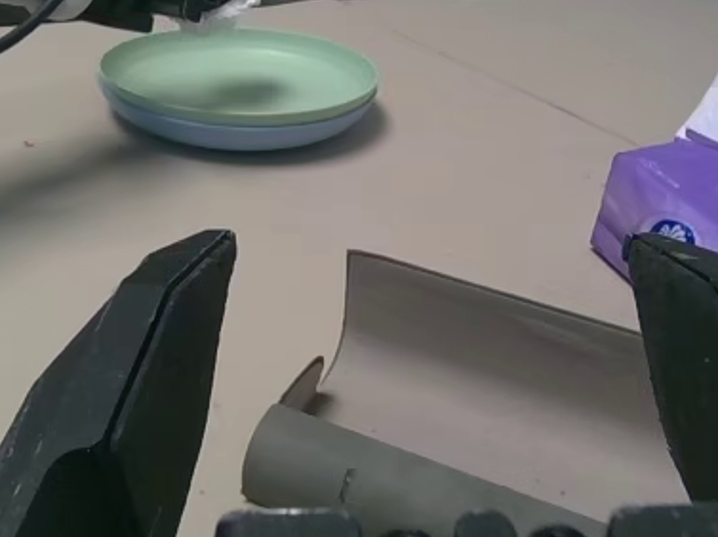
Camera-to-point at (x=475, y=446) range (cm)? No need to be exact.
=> 28 centimetres.
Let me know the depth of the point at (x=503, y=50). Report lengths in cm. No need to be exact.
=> 73 centimetres.
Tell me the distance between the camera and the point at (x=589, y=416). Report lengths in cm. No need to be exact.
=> 29 centimetres.
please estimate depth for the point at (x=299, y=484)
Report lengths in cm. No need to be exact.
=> 24 centimetres.
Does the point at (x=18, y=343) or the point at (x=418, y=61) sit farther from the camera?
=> The point at (x=418, y=61).
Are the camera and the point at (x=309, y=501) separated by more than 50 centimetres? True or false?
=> False.
